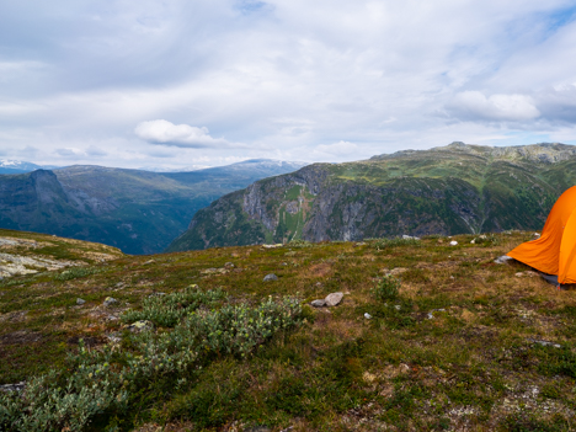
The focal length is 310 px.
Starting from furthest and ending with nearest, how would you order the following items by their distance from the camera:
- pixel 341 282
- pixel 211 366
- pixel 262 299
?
1. pixel 341 282
2. pixel 262 299
3. pixel 211 366

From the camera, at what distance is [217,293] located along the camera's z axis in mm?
15485

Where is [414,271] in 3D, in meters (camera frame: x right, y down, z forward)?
(7.20, 3.14, 16.76)

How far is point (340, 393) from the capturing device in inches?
294

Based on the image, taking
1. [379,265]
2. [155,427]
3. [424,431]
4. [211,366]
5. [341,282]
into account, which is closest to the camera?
[424,431]

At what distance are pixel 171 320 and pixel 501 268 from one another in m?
16.3

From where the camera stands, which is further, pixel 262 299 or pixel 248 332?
pixel 262 299

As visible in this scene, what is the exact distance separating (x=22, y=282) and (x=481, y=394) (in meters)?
28.7

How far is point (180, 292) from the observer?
53.1ft

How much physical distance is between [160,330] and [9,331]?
5670 mm

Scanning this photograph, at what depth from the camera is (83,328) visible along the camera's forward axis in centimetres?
1289

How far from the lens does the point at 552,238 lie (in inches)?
586

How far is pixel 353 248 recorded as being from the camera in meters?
27.5

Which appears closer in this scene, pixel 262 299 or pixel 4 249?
pixel 262 299

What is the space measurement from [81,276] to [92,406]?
21.0 m

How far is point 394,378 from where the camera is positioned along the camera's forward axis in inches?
304

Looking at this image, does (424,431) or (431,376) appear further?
(431,376)

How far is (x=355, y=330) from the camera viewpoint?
34.0 feet

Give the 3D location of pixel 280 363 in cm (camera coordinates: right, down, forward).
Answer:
(-9, 398, 869)

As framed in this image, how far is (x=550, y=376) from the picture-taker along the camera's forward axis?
7185 mm

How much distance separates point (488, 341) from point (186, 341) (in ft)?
29.8

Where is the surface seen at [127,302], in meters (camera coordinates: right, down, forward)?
(-7.36, 4.11, 16.40)

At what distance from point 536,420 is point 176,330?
31.3 ft
